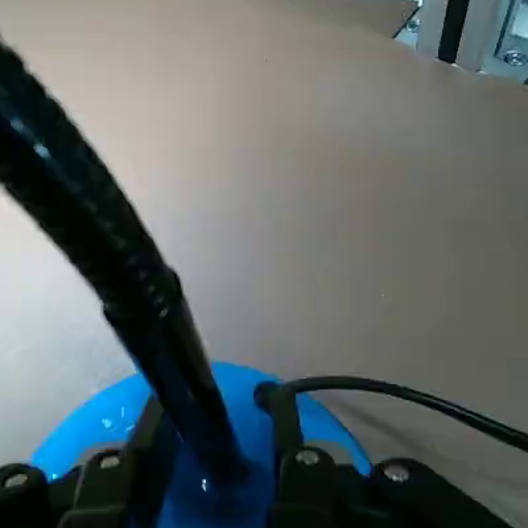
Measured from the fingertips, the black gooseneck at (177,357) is 83 mm away.
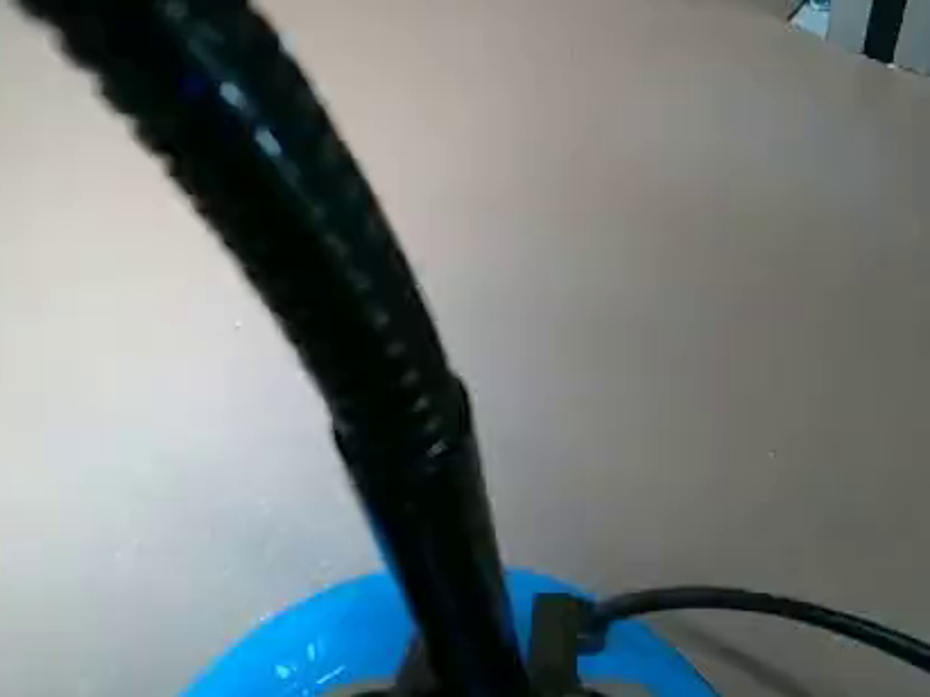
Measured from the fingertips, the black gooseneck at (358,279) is 114 mm away.
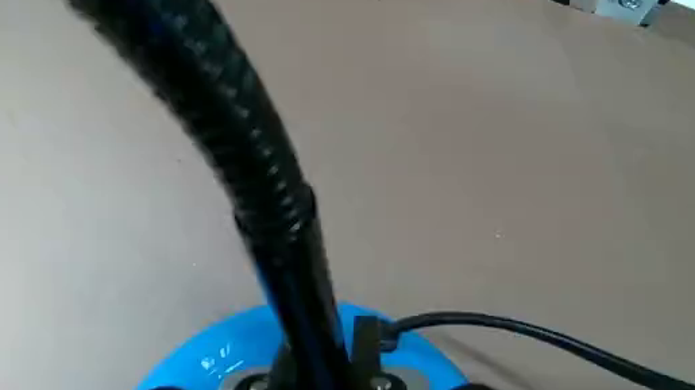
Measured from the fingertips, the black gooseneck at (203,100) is 119 mm away.
